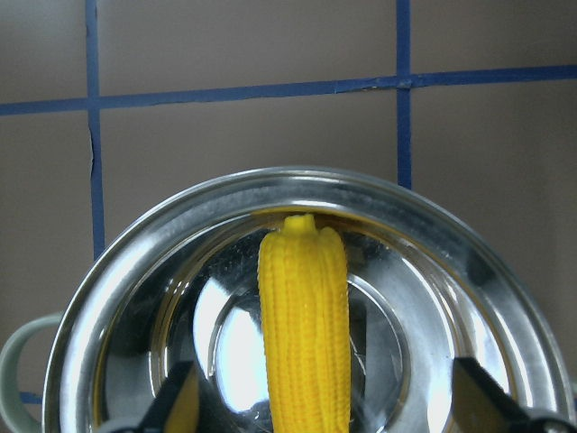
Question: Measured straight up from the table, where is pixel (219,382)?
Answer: About 4 centimeters.

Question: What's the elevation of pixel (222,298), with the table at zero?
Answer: About 4 centimeters.

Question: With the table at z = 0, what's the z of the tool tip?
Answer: About 16 centimeters.

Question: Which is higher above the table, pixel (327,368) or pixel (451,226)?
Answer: Pixel (451,226).

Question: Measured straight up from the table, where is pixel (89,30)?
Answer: About 0 centimeters.

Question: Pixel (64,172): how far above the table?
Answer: About 0 centimeters.

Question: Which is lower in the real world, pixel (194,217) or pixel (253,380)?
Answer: Pixel (253,380).

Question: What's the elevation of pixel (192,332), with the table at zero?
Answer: About 5 centimeters.

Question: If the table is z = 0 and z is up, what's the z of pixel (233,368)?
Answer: About 4 centimeters.

